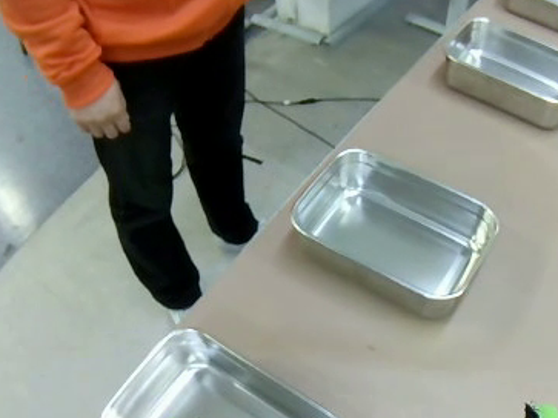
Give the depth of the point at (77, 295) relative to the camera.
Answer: ~164.7 centimeters.
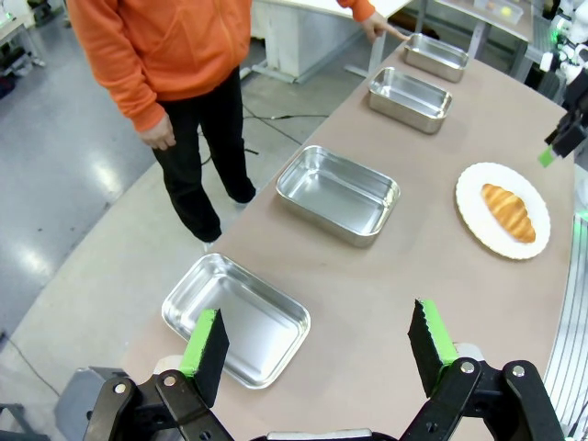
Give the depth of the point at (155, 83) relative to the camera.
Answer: ~70.3 centimeters.
